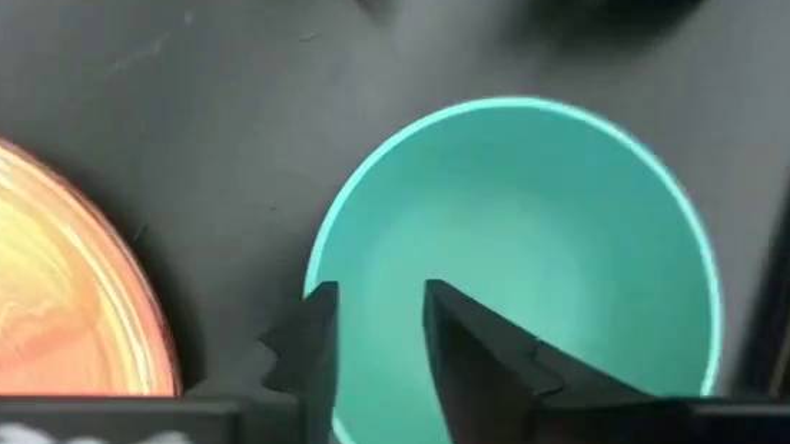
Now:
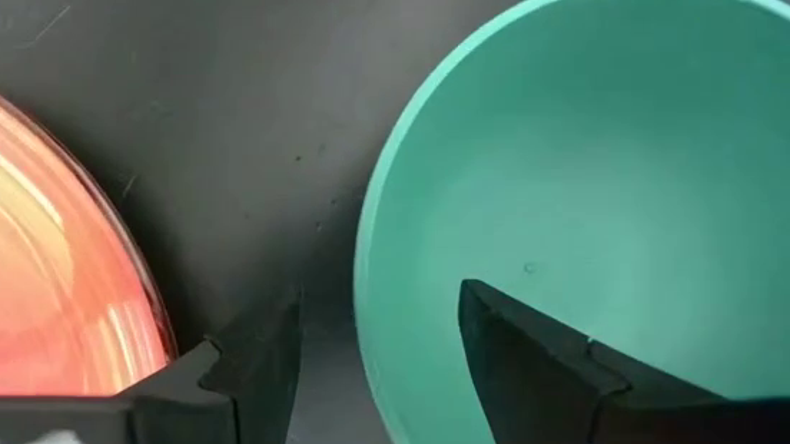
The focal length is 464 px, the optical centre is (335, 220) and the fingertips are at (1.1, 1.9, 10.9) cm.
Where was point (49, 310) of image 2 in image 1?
[73, 323]
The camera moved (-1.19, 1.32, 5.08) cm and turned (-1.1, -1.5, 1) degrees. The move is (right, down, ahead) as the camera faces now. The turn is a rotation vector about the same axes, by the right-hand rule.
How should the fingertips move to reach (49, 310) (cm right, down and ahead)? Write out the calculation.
Match in image 1: (73, 323)
Lens distortion: small
Without the rotation = (73, 323) rotated by (1.1, 1.5, -1) degrees = (92, 317)
Disparity in x = 92 - 49 = 43 px
Pixels from centre = 92 - 335 = -243 px
Depth = (focal length * move right - pixels from centre * move ahead) / disparity = (464 * (-1.19) - (-243) * 5.08) / 43 = (-552.16 - (-1234.44)) / 43 = 682.28 / 43 = 15.9 cm
Right of the camera ≈ -10.0 cm
Down from the camera ≈ 3.1 cm
From the fingertips = (right, down, depth) - fingertips = (-10.0, 3.1, 15.9) - (1.1, 1.9, 10.9) = (-11.1, 1.2, 5.0) cm
Between the fingers? no
